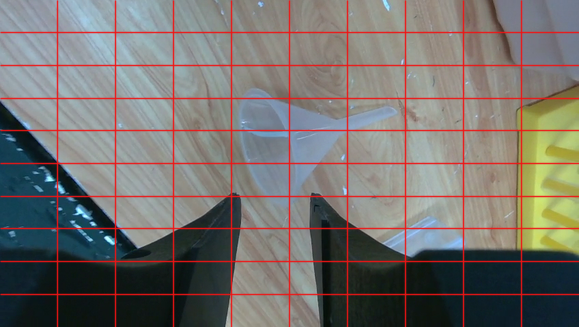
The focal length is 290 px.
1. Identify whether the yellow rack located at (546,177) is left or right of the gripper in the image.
Right
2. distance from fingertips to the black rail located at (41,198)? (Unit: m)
~0.131 metres
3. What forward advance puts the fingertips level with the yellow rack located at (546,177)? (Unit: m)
~0.070 metres
